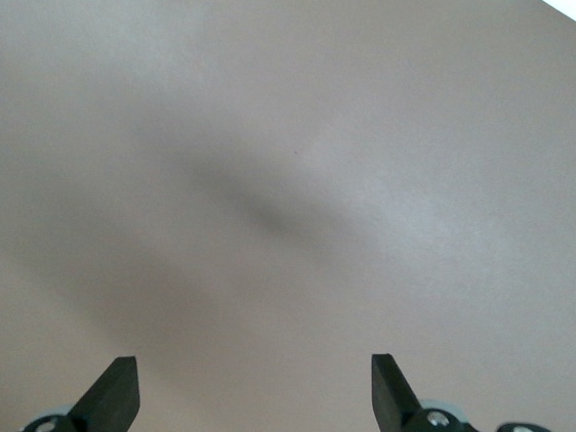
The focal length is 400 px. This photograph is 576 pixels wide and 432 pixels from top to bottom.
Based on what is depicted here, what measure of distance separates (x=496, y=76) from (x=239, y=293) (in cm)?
37.8

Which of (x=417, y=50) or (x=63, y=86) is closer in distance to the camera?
(x=417, y=50)

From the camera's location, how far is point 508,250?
1.423ft

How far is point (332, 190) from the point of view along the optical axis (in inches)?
18.11

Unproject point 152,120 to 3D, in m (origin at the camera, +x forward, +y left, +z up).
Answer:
(0.487, 0.168, 0.119)

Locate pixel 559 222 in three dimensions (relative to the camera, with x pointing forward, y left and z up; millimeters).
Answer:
(424, -290, -7)

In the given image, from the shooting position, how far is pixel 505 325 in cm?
43.8

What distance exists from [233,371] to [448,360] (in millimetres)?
254

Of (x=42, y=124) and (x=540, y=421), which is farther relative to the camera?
(x=42, y=124)

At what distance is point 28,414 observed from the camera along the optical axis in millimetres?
530

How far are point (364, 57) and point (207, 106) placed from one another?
0.627ft

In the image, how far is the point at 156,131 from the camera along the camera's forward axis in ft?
1.60

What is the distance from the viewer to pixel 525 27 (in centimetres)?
41.7

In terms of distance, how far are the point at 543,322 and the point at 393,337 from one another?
0.530 ft

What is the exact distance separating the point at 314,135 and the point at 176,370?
0.34 meters

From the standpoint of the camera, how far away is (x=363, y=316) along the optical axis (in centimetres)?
46.2

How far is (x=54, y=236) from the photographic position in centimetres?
51.4

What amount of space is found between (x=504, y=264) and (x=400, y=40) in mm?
273

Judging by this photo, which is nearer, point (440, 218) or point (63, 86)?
point (440, 218)

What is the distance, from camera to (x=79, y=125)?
0.50m

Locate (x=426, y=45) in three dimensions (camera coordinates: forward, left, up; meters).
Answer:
(0.434, -0.152, 0.187)
